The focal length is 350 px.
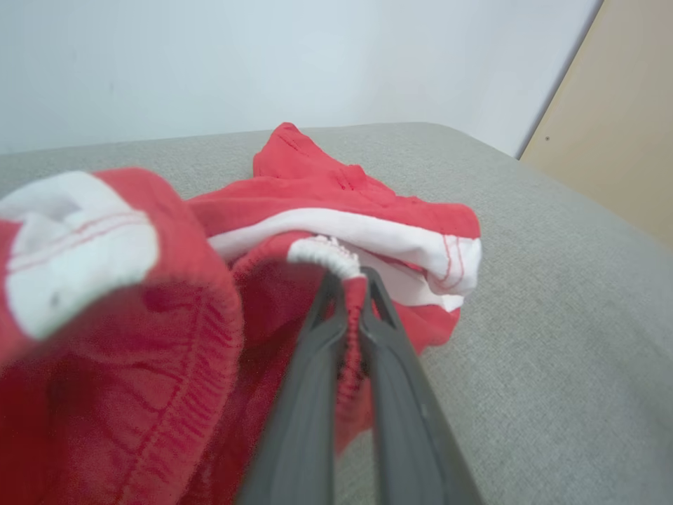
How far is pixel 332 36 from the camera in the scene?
55.2cm

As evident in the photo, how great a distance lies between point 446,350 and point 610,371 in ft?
0.380

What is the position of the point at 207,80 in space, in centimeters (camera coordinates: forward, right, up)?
(47.5, -18.3, 24.4)

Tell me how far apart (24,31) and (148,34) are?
125 millimetres

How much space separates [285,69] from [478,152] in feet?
1.069

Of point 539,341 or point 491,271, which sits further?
point 491,271

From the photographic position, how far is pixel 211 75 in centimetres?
47.5

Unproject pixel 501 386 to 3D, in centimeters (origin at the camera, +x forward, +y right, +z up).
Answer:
(18.2, 8.7, -7.1)

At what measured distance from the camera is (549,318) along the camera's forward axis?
0.233 metres

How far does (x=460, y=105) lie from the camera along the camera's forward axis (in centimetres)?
88.3

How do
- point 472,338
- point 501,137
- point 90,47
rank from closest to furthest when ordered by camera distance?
1. point 472,338
2. point 90,47
3. point 501,137

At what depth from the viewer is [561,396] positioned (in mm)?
187

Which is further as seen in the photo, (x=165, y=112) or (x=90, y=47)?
(x=165, y=112)

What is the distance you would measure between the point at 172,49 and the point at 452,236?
0.474 m

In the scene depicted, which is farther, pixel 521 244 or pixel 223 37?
pixel 223 37

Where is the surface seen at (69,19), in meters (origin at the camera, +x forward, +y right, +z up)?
(0.348, -0.289, 0.252)

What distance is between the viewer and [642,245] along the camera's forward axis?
1.214 ft

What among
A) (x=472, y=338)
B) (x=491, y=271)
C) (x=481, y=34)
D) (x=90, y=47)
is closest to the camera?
(x=472, y=338)

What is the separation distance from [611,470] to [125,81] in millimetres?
571

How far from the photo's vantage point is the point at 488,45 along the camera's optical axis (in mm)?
809

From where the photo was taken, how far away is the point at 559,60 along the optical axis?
940mm

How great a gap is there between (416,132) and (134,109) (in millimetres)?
390

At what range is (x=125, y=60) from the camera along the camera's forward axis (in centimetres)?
40.3
